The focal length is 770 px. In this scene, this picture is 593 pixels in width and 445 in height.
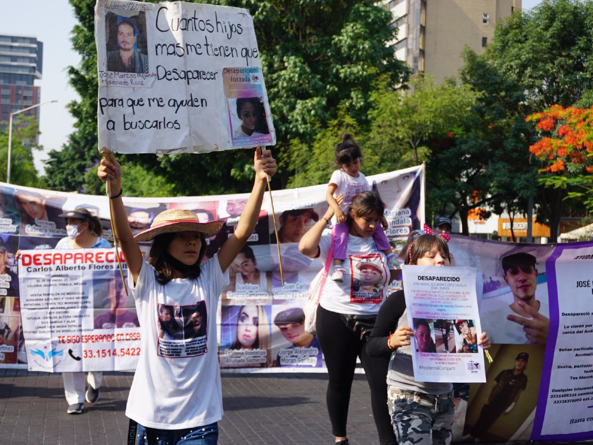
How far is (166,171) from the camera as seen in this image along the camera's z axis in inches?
1020

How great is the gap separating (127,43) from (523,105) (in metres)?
34.2

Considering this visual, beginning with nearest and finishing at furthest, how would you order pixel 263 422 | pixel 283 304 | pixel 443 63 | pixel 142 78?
pixel 142 78 < pixel 263 422 < pixel 283 304 < pixel 443 63

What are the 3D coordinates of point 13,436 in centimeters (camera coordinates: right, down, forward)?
(-231, 175, 626)

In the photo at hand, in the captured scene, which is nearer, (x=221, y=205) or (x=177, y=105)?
(x=177, y=105)

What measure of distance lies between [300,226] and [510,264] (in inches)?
138

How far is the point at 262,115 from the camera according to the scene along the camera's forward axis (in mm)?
4322

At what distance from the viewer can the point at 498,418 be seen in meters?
5.51

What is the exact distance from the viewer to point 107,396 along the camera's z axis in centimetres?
791

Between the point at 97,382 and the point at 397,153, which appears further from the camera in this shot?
the point at 397,153

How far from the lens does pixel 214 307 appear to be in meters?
3.65

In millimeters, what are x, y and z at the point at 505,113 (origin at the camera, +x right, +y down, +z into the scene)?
(9661, -5049, 35853)

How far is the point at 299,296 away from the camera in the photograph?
8674mm

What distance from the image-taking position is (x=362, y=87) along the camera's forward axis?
25.5 meters

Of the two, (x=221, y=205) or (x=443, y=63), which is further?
(x=443, y=63)

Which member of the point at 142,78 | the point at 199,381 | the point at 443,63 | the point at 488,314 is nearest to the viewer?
the point at 199,381

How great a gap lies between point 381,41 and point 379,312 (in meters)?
24.1

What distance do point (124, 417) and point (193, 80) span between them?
3810 millimetres

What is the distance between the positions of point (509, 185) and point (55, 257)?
29768 mm

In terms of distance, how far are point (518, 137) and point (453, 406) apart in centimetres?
3243

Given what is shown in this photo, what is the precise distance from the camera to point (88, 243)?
7.56 m

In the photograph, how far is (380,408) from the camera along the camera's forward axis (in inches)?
186

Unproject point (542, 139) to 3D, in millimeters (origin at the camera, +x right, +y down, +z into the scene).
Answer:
(9503, -3209, 29974)
